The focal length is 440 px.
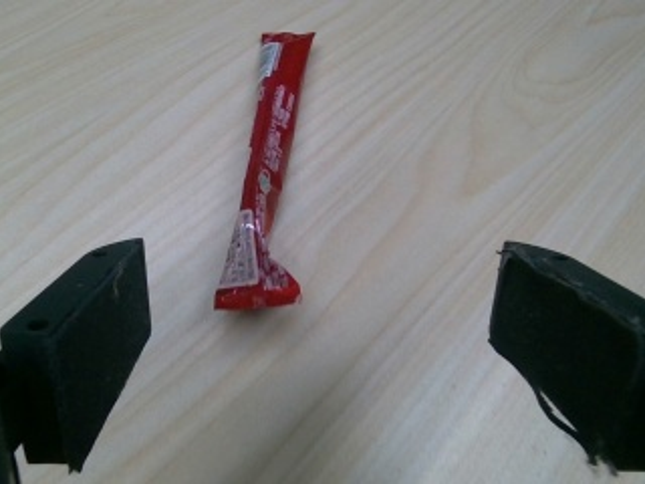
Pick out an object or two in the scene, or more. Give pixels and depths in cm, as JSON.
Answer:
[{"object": "long red sachet", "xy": [265, 172], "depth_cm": 16.4}]

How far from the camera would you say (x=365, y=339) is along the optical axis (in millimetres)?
155

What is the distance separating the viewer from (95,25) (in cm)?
20.8

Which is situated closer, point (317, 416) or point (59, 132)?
point (317, 416)

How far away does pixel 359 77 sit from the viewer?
8.54 inches

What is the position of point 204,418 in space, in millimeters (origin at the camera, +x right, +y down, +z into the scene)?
(-37, 55, 134)

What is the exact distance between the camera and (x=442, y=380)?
15.2 cm

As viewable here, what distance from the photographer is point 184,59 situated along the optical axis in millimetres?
206

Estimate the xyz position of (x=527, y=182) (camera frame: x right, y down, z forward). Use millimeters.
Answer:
(90, -26, 202)

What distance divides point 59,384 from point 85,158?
0.447 feet

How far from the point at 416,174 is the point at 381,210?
26 millimetres

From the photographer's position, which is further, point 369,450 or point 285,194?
point 285,194

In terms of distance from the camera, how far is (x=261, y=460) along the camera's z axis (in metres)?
0.131

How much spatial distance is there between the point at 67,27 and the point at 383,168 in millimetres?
171

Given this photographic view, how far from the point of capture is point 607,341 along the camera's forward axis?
0.238ft

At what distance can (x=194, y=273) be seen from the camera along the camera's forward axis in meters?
0.156

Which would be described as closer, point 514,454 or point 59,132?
point 514,454

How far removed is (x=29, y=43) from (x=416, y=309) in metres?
0.214
